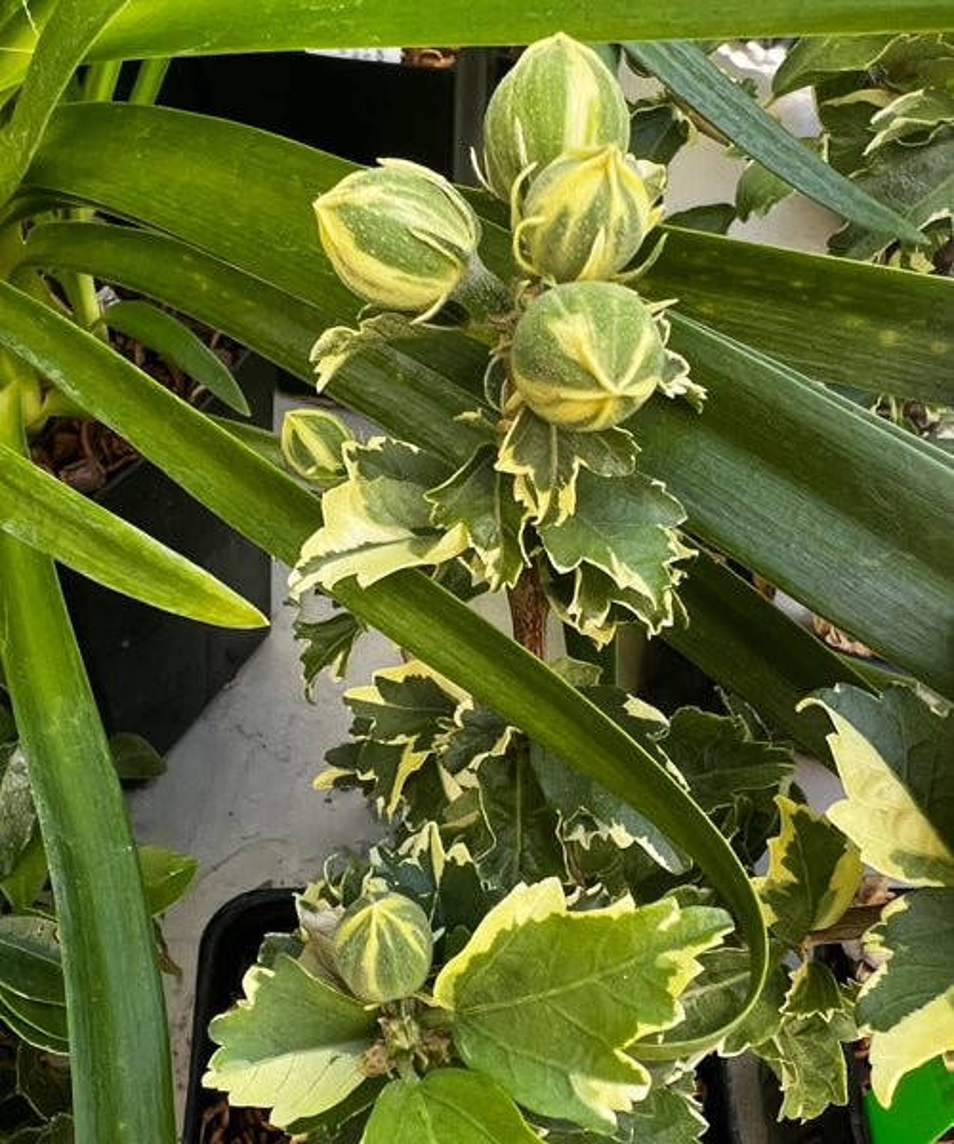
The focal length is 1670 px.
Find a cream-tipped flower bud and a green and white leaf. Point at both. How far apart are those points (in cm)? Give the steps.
Cream-tipped flower bud: pixel (550, 111), depth ≈ 25.5 cm
Green and white leaf: pixel (573, 998), depth ≈ 27.2 cm
Difference in the image plane ≈ 14.0 cm
Depth difference = 27.2 − 25.5 = 1.7 cm
Distance = √(difference in the image plane² + depth difference²) = √(14.0² + 1.7²) = 14.1 cm
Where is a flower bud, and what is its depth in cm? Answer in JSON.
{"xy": [397, 235], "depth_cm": 25.0}
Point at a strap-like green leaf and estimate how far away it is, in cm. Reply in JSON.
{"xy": [764, 134], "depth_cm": 33.1}
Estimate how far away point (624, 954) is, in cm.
26.7
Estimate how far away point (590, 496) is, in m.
0.27
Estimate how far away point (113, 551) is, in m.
0.31
